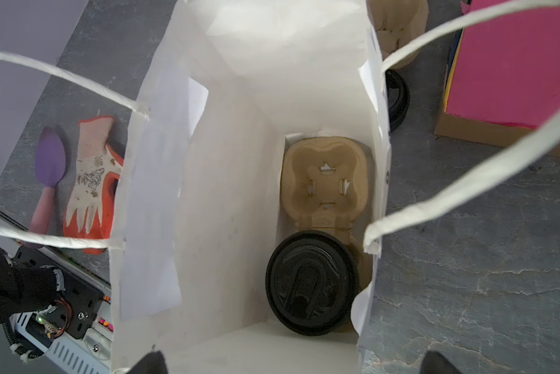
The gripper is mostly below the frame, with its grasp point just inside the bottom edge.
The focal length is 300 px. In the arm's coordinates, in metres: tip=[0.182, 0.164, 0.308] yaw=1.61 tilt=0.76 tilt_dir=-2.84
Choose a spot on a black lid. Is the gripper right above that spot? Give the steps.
Black lid: pixel (312, 271)
Spot straight below the gripper: (341, 319)
Gap right in the picture ≈ -0.025 m
Gap up in the picture ≈ 0.038 m
Picture right, in the arm's axes = (cos(yaw), sin(yaw)) = (cos(1.61), sin(1.61)) = (-0.039, 0.999)
Picture up, in the arm's axes = (-sin(yaw), cos(yaw)) = (-0.999, -0.039)
Move = gap right × picture right + gap up × picture up = -0.025 × (-0.039, 0.999) + 0.038 × (-0.999, -0.039) = (-0.037, -0.026) m
Target = tip + move = (0.182, 0.164) + (-0.037, -0.026) = (0.145, 0.138) m
Length of the move = √((-0.037)² + (-0.026)²) = 0.045 m
Lined up (within 0.02 m)? 0.045 ≥ 0.02, so no
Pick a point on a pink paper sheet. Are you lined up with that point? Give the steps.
Pink paper sheet: pixel (529, 57)
Spot straight below the gripper: (341, 319)
Gap right in the picture ≈ 0.214 m
Gap up in the picture ≈ 0.257 m
Picture right, in the arm's axes = (cos(yaw), sin(yaw)) = (cos(1.61), sin(1.61)) = (-0.039, 0.999)
Picture up, in the arm's axes = (-sin(yaw), cos(yaw)) = (-0.999, -0.039)
Move = gap right × picture right + gap up × picture up = 0.214 × (-0.039, 0.999) + 0.257 × (-0.999, -0.039) = (-0.265, 0.204) m
Target = tip + move = (0.182, 0.164) + (-0.265, 0.204) = (-0.083, 0.368) m
Length of the move = √((-0.265)² + 0.204²) = 0.334 m
Lined up (within 0.02 m)? 0.334 ≥ 0.02, so no
